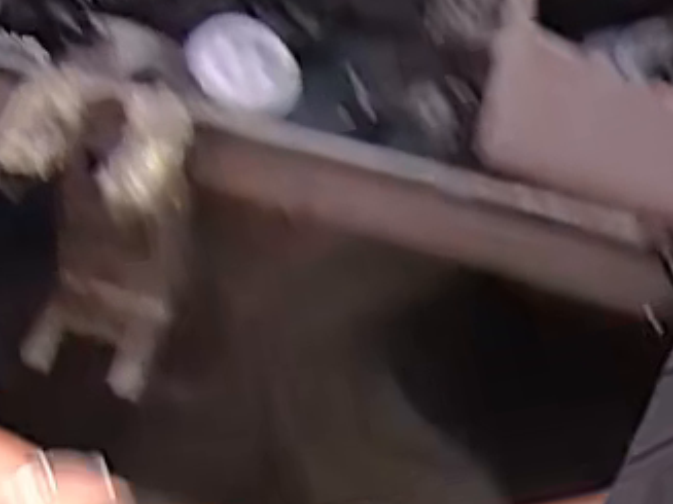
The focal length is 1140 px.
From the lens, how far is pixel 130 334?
607mm

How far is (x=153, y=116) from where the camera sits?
509mm

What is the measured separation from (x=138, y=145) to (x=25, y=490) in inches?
8.48

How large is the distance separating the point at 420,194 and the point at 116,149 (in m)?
0.14

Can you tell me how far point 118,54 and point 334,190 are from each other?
5.07 inches

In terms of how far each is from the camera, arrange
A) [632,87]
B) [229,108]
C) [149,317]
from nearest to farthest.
1. [632,87]
2. [229,108]
3. [149,317]

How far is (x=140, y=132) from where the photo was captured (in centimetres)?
49.9

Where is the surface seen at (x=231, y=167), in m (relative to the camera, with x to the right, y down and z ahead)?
(-0.052, -0.041, 0.561)

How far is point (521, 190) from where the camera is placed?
52.5cm

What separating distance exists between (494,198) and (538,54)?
0.07 metres

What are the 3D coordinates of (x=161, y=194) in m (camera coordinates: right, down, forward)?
(-0.077, -0.025, 0.497)

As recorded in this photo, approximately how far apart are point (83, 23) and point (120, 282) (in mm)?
140

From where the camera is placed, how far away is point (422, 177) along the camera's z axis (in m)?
0.53

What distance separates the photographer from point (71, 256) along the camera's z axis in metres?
0.61

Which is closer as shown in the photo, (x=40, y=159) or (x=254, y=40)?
(x=40, y=159)

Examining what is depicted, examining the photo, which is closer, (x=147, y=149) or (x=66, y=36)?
(x=147, y=149)

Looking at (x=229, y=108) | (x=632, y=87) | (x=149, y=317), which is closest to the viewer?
(x=632, y=87)

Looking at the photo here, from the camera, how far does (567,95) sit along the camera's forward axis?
48.6 cm

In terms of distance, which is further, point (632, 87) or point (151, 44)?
point (151, 44)

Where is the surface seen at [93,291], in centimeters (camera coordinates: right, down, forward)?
(-13.3, 2.1, 61.5)

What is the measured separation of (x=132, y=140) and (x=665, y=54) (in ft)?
0.74

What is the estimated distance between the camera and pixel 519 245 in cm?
54.7

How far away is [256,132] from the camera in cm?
53.1
